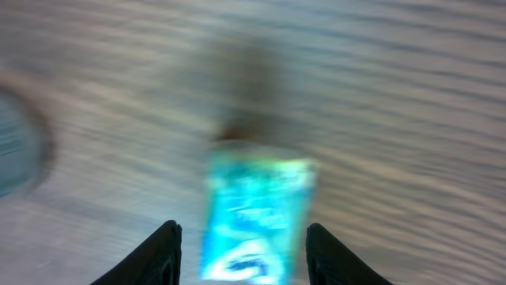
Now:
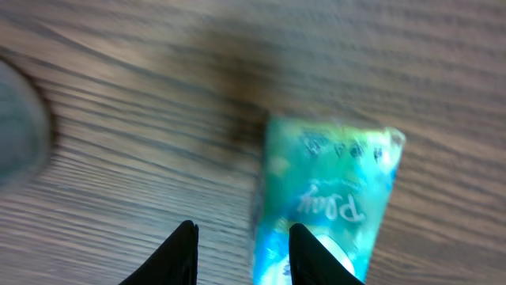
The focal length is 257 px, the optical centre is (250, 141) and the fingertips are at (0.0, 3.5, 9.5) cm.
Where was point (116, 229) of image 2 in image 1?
[99, 229]
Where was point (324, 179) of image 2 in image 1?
[257, 195]
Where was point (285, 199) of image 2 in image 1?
[227, 210]
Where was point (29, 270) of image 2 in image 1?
[28, 261]
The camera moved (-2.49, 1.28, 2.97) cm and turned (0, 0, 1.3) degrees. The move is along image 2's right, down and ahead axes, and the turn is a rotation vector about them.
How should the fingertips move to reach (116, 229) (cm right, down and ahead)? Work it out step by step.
In image 1: (99, 229)
Lens distortion: small
Corrected for the turn = (99, 229) rotated by (0, 0, -1.3) degrees = (101, 232)
Shift in x = 101 − 116 = -15 px
Pixels from centre = 101 − 250 = -149 px
Depth = (focal length × move right − pixels from centre × move ahead) / shift = (257 × (-2.49) − (-149) × 2.97) / (-15) = (-639.93 − (-442.53)) / (-15) = -197.4 / (-15) = 13.2 cm
Right of the camera = (x − centre x) × depth / focal length = (116 − 250) × 13.2 / 257 = -6.9 cm
Down from the camera = (y − centre y) × depth / focal length = (229 − 141) × 13.2 / 257 = 4.5 cm
Offset = (right, down, depth) − fingertips = (-6.9, 4.5, 13.2) − (0.0, 3.5, 9.5) = (-6.9, 1.0, 3.7) cm
Between the fingers? no
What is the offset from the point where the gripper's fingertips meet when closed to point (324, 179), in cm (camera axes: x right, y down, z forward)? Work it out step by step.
In image 1: (257, 195)
Lens distortion: small
Corrected for the turn = (257, 195) rotated by (0, 0, -1.3) degrees = (258, 195)
Shift in x = 258 − 324 = -66 px
Pixels from centre = 258 − 250 = 8 px
Depth = (focal length × move right − pixels from centre × move ahead) / shift = (257 × (-2.49) − 8 × 2.97) / (-66) = (-639.93 − 23.76) / (-66) = -663.69 / (-66) = 10.1 cm
Right of the camera = (x − centre x) × depth / focal length = (324 − 250) × 10.1 / 257 = 2.9 cm
Down from the camera = (y − centre y) × depth / focal length = (179 − 141) × 10.1 / 257 = 1.5 cm
Offset = (right, down, depth) − fingertips = (2.9, 1.5, 10.1) − (0.0, 3.5, 9.5) = (2.9, -2.0, 0.6) cm
Between the fingers? maybe
